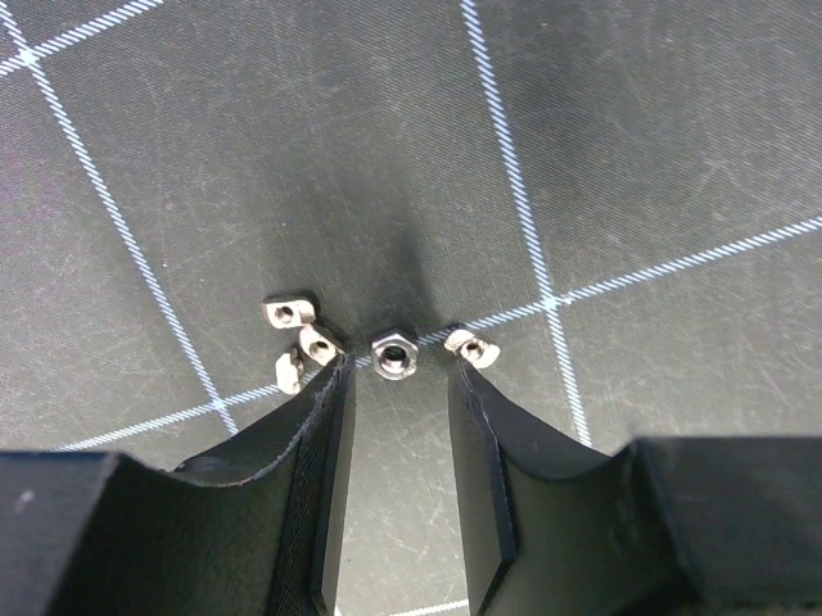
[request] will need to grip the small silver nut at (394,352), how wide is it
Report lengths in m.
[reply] 0.014 metres.
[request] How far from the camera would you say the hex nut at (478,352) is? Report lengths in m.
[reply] 0.151 metres.
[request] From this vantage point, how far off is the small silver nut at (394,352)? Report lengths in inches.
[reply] 6.0 inches.
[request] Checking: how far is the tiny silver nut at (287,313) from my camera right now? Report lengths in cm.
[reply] 15.0 centimetres.
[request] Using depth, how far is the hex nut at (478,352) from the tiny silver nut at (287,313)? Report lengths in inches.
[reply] 2.3 inches.
